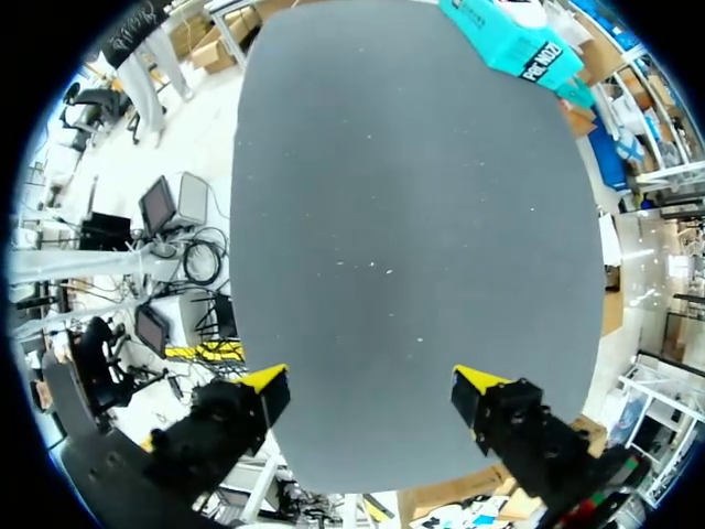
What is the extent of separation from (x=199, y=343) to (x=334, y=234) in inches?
36.44

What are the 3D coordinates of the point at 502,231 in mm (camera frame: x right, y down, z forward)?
(194, -71, 287)

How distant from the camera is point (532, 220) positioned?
0.287 meters

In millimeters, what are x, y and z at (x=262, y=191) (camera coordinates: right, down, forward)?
(-144, -124, 276)

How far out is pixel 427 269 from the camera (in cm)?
28.6

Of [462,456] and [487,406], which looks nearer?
[487,406]

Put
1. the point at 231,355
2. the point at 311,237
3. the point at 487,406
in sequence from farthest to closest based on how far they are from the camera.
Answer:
the point at 231,355
the point at 311,237
the point at 487,406

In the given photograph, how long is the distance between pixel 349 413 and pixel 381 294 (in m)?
0.180

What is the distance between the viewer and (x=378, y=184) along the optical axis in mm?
280

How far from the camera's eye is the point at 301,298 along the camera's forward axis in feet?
0.934

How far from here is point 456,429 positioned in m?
0.303

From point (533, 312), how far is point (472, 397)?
310 millimetres

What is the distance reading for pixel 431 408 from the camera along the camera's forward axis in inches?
11.74

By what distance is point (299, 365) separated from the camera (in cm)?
28.9

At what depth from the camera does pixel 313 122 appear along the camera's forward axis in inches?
10.72

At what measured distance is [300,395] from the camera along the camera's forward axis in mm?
292

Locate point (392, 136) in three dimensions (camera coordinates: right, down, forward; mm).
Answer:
(35, -203, 276)

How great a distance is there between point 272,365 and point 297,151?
0.983ft

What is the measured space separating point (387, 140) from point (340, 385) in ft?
1.122

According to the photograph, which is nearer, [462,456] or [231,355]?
[462,456]

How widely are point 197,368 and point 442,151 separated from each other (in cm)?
154.5

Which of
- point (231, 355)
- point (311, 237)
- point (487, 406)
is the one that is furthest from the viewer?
point (231, 355)

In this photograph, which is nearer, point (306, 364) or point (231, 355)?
point (306, 364)
